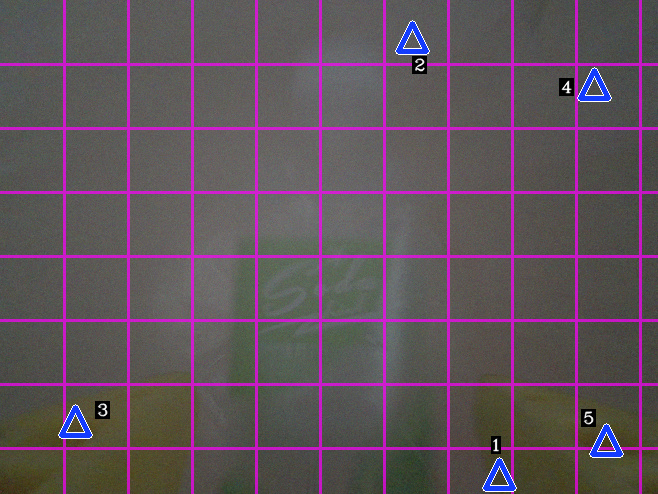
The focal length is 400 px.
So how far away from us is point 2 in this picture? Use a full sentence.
The depth at point 2 is 30.2 cm.

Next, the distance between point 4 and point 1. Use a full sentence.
Measured in 3D, the distance from point 4 to point 1 is 33.0 cm.

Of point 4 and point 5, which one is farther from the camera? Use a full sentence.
As for point 5 and point 4, the farther away is point 4.

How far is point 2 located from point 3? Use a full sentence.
Point 3 lies at a distance from point 2 of about 31.9 cm.

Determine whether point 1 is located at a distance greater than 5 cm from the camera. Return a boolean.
True

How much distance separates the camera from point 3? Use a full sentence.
Point 3 has a depth from the camera of 7.0 cm.

